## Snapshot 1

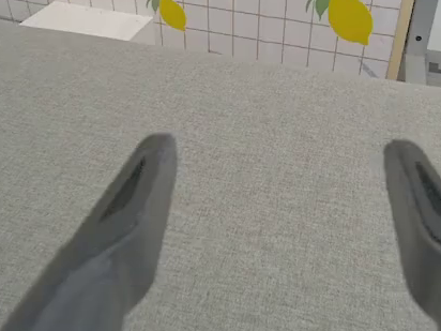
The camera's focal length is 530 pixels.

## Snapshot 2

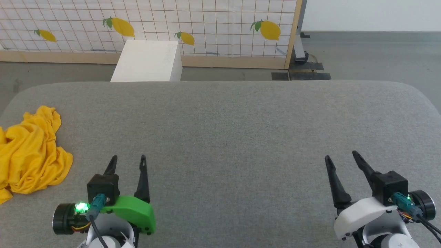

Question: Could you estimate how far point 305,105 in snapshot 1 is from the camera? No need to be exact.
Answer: Looks like 39 cm.

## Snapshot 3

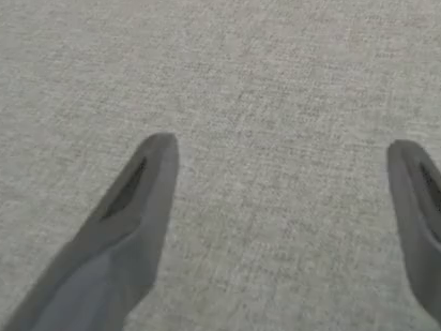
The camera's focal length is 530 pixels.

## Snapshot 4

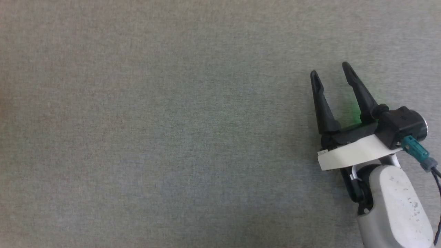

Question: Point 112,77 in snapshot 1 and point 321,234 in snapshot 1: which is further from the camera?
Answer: Point 112,77 in snapshot 1 is further away.

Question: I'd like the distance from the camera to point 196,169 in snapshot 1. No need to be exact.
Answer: 33 cm.

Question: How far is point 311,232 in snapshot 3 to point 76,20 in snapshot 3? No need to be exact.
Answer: That's roughly 14 cm.

